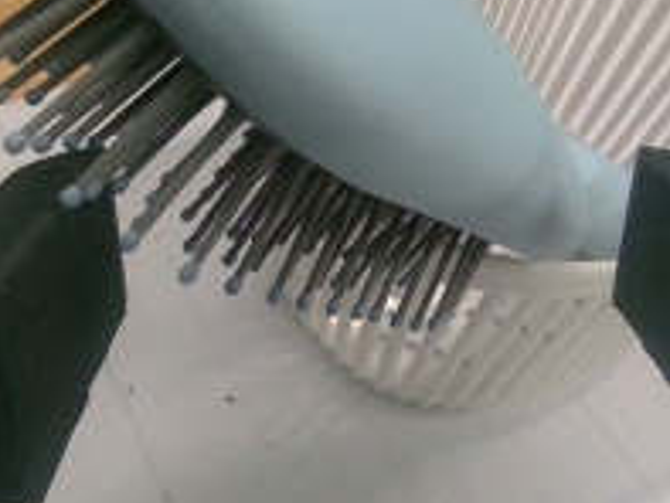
Distance between the surface at (x=528, y=338) and the surface at (x=188, y=395) please
=> Around 99 mm.
Distance, the surface at (x=491, y=222) to the surface at (x=188, y=361)?
=> ~140 mm
Range to the surface at (x=321, y=348)?
=> Roughly 225 mm from the viewpoint.
Is the surface at (x=188, y=395) less than 400 mm out from the lens? Reply YES or NO.
=> YES
Depth-wise, how much farther is the surface at (x=355, y=406) than the surface at (x=528, y=338)?
=> Close to 47 mm.
Which is closer: the surface at (x=491, y=222), the surface at (x=188, y=361)?
=> I'd say the surface at (x=491, y=222).
I'd like the distance from the camera to the surface at (x=352, y=501).
=> That's 202 mm.
